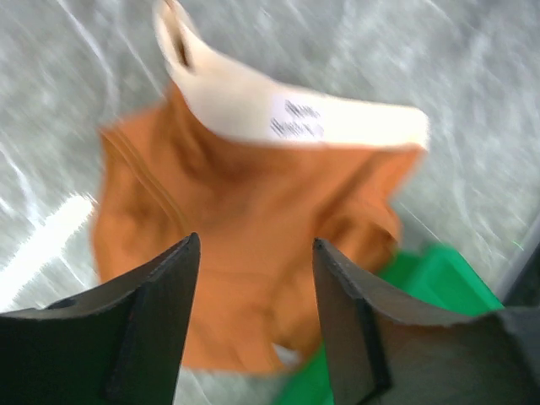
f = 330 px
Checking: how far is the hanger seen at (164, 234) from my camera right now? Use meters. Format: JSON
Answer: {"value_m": null}
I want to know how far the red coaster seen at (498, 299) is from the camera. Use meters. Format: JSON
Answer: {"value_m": null}
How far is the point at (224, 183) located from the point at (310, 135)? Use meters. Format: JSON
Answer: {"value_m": 0.08}
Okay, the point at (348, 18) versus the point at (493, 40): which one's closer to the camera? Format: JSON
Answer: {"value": "point at (348, 18)"}
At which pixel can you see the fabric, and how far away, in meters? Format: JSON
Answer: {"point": [254, 212], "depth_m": 0.24}
